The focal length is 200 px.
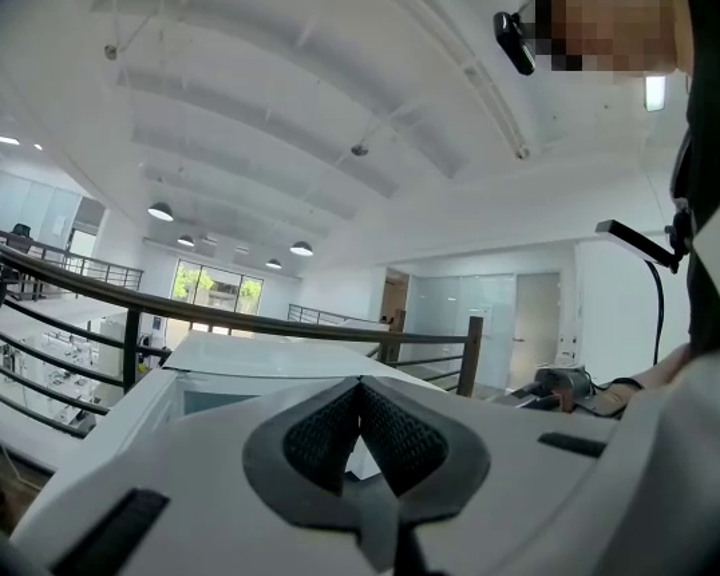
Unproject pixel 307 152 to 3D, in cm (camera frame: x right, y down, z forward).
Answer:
(-88.3, -224.9, 288.5)

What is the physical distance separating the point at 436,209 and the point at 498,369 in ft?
11.26

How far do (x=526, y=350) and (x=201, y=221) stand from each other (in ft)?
29.84

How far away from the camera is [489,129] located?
1.92 meters

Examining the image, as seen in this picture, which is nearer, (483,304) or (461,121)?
(461,121)

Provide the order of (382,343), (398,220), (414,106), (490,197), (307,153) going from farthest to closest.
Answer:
(398,220) > (307,153) > (490,197) > (414,106) > (382,343)

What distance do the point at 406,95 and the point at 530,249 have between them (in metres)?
2.49

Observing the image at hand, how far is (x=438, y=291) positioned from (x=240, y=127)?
17.911ft

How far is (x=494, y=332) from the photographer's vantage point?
380.4cm

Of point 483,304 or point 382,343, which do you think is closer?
point 382,343

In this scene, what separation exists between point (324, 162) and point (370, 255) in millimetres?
2027

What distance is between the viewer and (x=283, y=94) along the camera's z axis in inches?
76.99

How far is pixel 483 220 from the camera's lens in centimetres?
253.3

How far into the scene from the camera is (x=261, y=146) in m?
2.95

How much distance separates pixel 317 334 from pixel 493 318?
13.648ft

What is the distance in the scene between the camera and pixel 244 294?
5.96 meters

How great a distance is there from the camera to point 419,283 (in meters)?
5.43

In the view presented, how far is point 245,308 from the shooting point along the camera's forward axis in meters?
5.99

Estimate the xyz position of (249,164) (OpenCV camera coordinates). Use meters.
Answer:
(-2.305, -2.546, 3.455)

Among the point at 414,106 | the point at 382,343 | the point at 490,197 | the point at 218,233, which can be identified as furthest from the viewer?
the point at 218,233

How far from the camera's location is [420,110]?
6.381 feet

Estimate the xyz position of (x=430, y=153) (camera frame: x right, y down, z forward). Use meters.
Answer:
(1.031, -1.950, 2.502)
